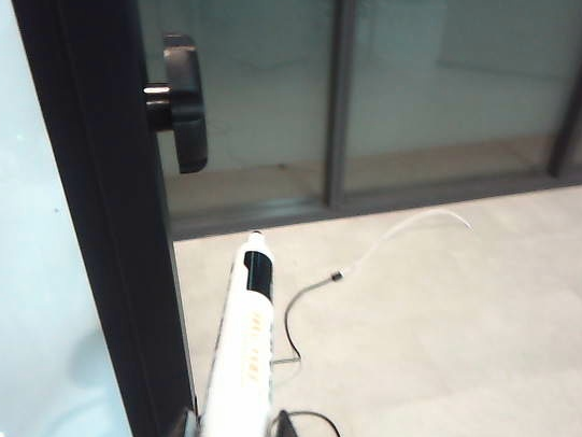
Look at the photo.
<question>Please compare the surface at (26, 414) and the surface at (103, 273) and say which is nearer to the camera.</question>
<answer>the surface at (103, 273)</answer>
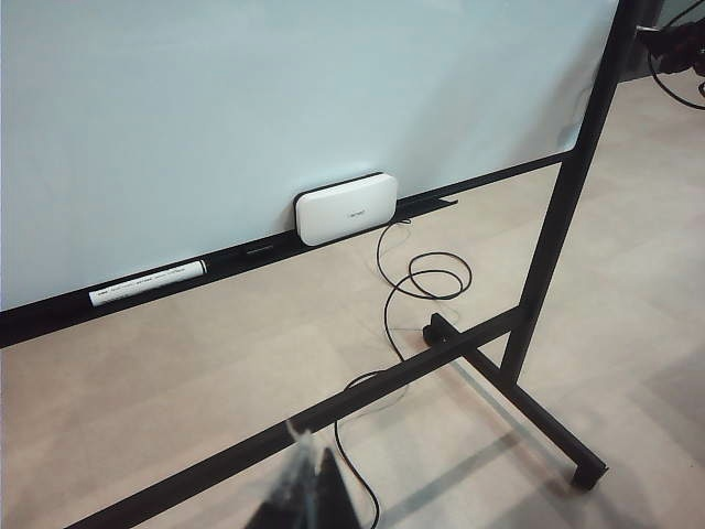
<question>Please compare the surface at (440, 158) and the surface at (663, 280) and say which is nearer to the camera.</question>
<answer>the surface at (440, 158)</answer>
